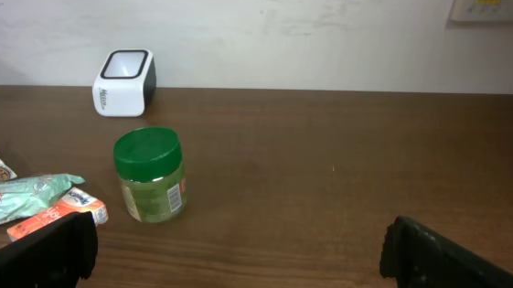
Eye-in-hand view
To look directly at the jar, should a person facing the camera head-on turn left or right? Answer in JSON.
Answer:
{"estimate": "right"}
Suppose the wrist-camera picture is spun 180 degrees. Of the barcode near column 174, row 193 or the jar, which ends up closer to the image's bottom? Answer in JSON.
Answer:
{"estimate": "the jar"}
If the image were mistakenly rotated a full 360 degrees, which side of centre would the jar land on, left or right? Answer in JSON.
Answer:
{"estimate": "left"}
